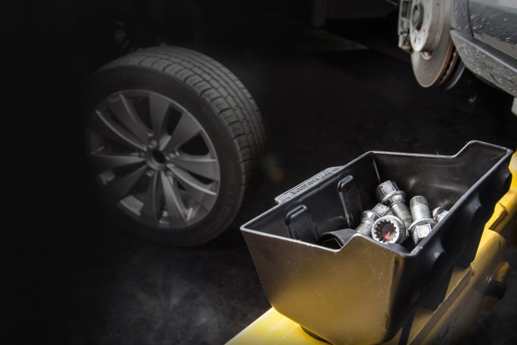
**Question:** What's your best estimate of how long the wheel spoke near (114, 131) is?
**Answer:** around 0.6 feet

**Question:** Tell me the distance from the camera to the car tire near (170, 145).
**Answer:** around 6.5 feet

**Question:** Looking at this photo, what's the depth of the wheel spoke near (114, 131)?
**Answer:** around 6.7 feet

